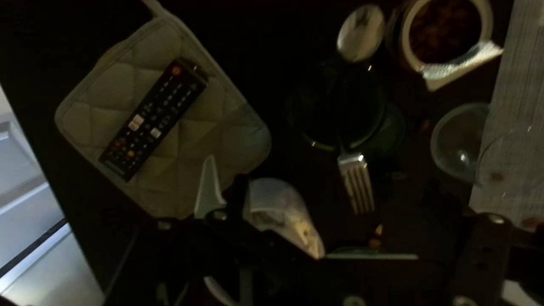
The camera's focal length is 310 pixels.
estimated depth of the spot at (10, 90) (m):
0.37
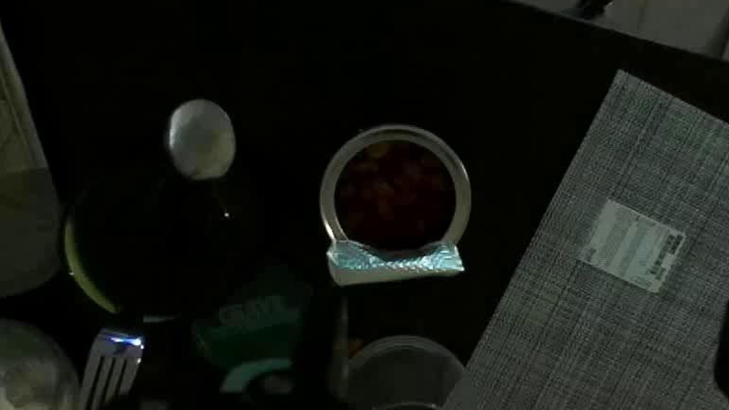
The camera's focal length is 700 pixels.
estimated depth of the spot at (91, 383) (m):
0.33
